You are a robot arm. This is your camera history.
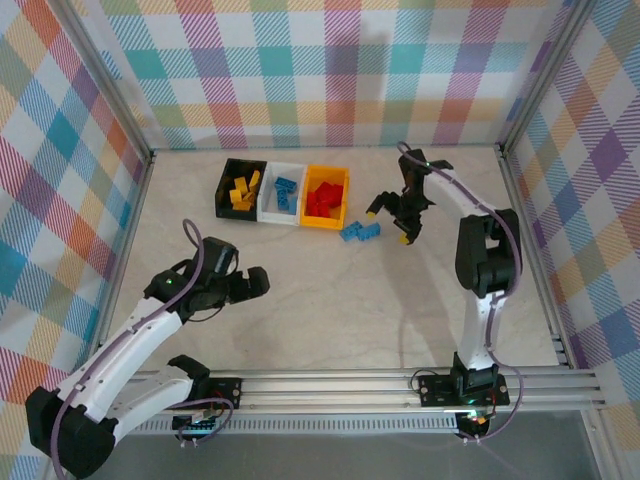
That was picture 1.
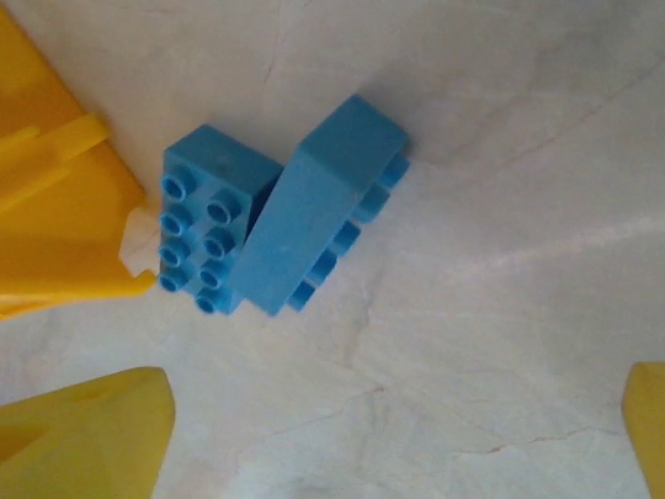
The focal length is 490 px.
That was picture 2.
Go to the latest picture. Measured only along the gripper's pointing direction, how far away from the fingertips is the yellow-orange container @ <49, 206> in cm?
6.9 cm

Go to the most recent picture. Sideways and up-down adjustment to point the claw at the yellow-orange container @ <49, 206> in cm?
left by 11.0 cm / up by 0.5 cm

